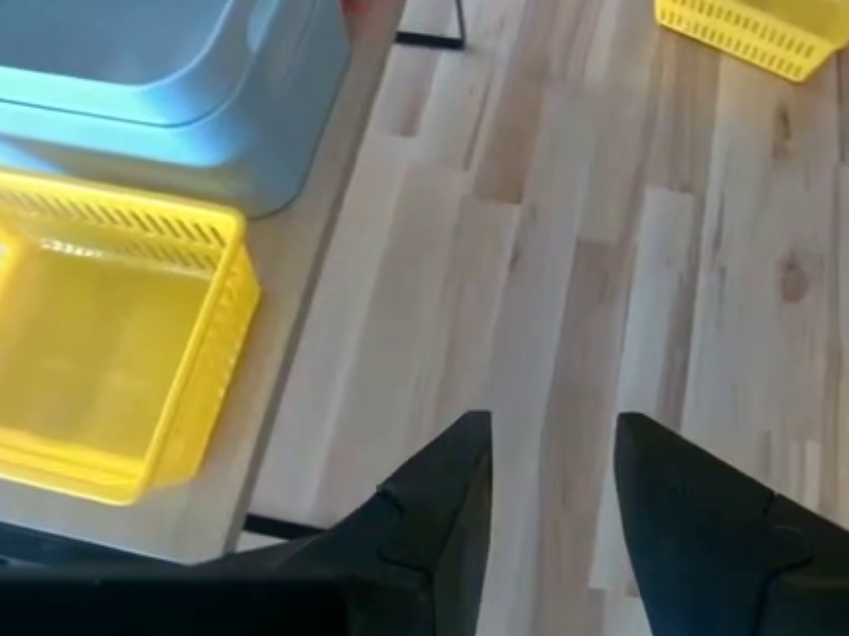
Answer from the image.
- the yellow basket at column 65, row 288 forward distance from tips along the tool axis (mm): 189
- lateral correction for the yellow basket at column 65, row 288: left
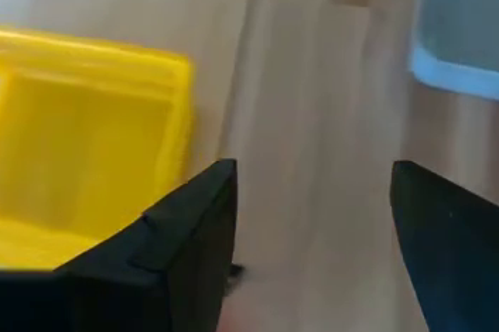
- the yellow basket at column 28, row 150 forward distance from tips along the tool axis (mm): 152
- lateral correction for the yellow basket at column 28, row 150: left
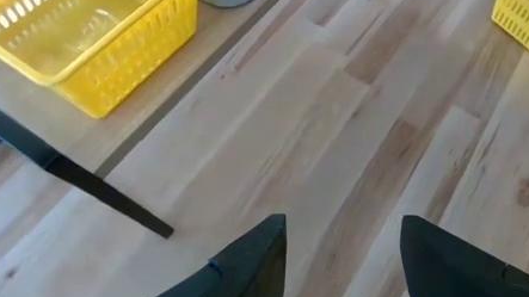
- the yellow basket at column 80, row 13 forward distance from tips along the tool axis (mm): 188
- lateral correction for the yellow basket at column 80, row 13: left
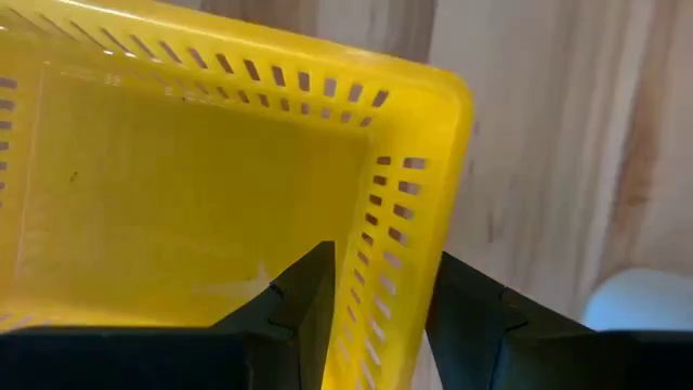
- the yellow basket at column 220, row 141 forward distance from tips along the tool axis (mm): 35
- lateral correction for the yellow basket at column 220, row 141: left
